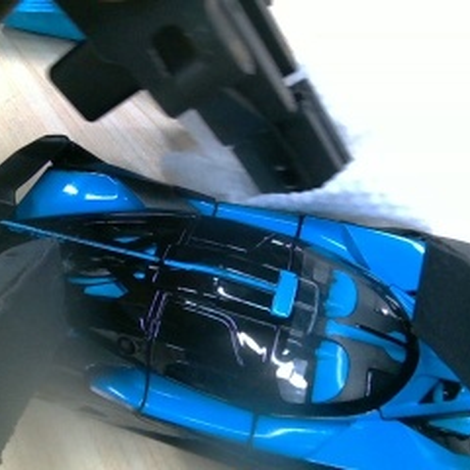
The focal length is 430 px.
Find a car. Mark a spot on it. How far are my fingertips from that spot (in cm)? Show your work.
Where the fingertips would meet: pixel (236, 259), depth ~ 11.2 cm
Car: pixel (241, 345), depth ~ 9.1 cm
Forward = object depth - fingertip depth = 9.1 - 11.2 = -2.1 cm
Right of the fingertips ~ 0.0 cm
Down from the fingertips ~ 1.7 cm
Total distance = sqrt(forward**2 + right**2 + down**2) = sqrt((-2.1)**2 + 0.0**2 + 1.7**2) = 2.7 cm
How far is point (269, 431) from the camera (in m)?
0.09
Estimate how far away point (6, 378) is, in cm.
6.5
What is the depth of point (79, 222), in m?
0.12
